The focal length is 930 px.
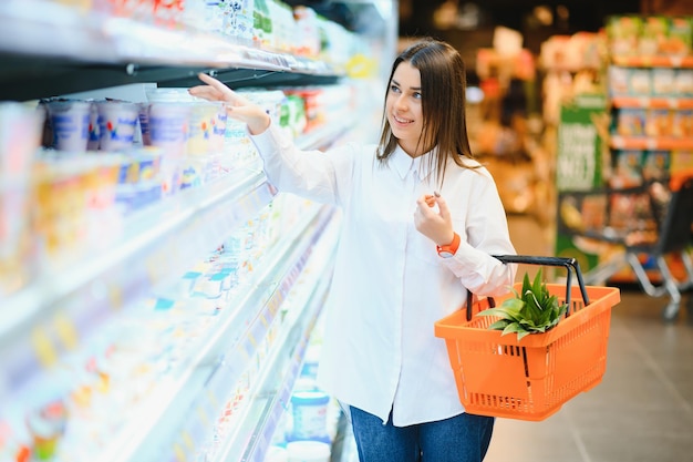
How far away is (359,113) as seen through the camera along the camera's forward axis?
5863mm

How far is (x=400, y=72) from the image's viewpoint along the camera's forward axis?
2.38 metres

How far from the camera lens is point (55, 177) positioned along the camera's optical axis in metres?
1.15

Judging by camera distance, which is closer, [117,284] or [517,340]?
[117,284]

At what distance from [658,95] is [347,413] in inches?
243

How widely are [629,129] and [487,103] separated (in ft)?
27.1

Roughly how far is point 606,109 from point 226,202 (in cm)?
700

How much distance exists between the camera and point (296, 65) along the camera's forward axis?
9.19ft

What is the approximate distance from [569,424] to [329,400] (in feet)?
5.40

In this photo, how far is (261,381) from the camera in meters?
2.61

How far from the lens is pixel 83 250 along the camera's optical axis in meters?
1.21

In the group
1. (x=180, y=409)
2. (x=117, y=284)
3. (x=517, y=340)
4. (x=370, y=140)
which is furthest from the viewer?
(x=370, y=140)

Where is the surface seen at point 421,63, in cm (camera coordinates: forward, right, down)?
(234, 19, -42)

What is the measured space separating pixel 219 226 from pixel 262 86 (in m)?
2.08

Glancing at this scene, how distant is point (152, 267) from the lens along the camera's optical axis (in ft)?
4.38

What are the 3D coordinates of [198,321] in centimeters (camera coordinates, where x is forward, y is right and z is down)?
(194, -31, 19)

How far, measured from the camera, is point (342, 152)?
8.47ft

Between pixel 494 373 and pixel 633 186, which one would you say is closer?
pixel 494 373

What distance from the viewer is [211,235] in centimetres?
169

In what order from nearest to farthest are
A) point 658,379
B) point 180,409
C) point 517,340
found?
point 180,409
point 517,340
point 658,379

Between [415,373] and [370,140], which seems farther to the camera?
[370,140]

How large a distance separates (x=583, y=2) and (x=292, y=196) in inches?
601

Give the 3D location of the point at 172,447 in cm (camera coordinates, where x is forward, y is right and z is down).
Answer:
(152, -29, 35)
